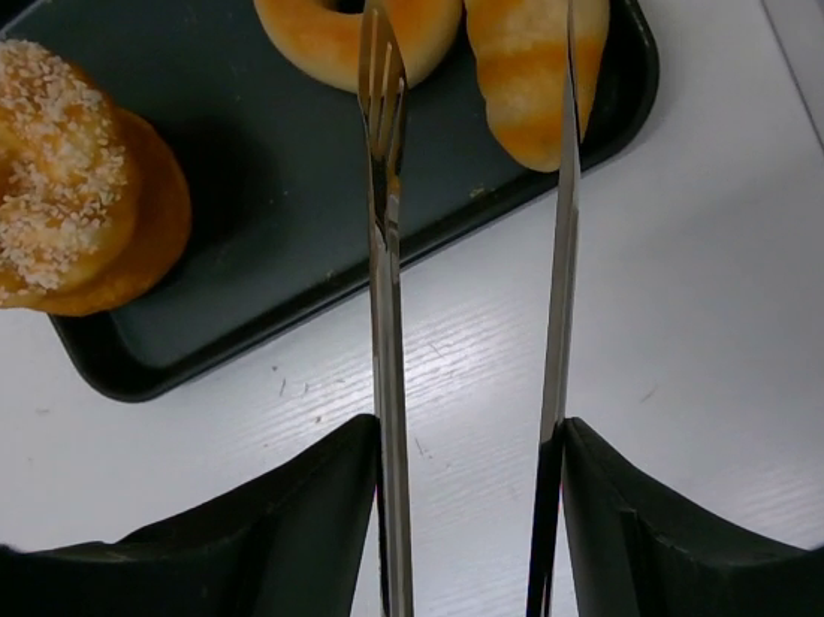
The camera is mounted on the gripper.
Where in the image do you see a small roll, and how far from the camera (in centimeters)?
522,76, 23.4 cm
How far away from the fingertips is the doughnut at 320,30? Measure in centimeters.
20.5 cm
